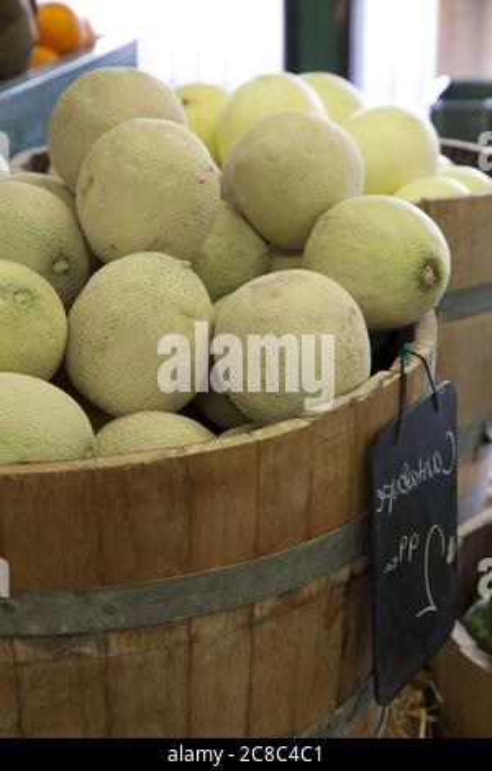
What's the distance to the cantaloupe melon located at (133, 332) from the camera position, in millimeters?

Approx. 1350 mm

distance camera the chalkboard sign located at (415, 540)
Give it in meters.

Approx. 1.405 m

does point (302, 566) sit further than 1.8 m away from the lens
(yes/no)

No

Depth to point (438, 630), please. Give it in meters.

Approx. 1.481 m

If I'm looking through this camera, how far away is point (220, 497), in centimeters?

Approx. 123.5 cm

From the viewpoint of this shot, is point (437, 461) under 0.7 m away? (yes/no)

No

